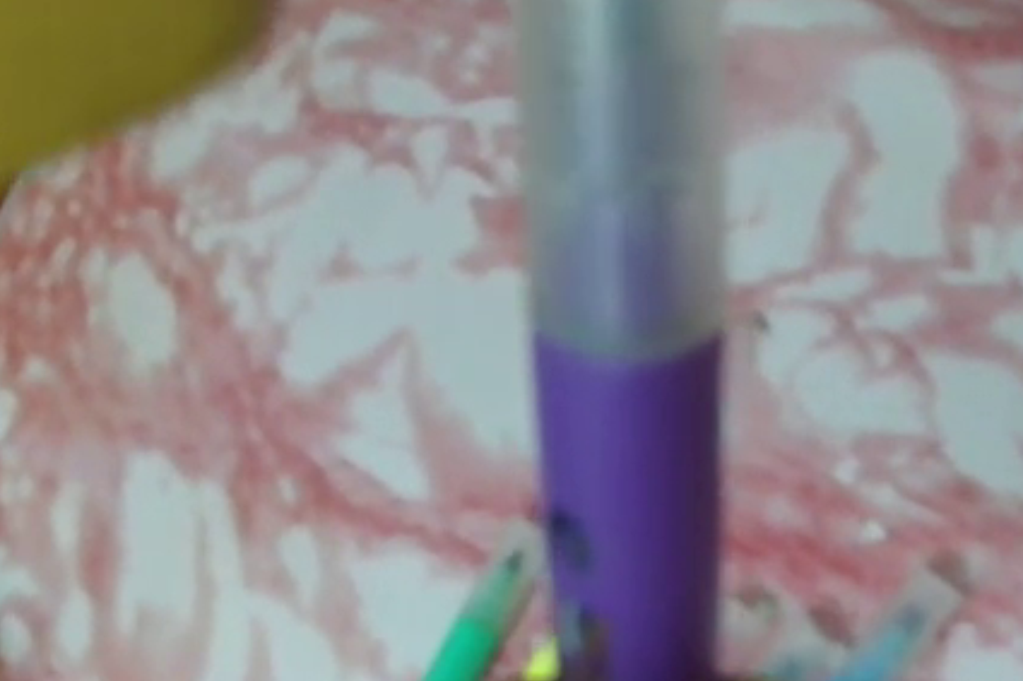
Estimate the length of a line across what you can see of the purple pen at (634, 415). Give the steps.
Actual size ≈ 1.3 cm
Edge pixels: (541, 420), (719, 412)
Apparent size = √((719 - 541)² + (420 - 412)²) = 178 px
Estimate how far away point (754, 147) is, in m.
0.33
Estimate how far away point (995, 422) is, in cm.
26.0
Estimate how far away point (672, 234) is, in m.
0.07
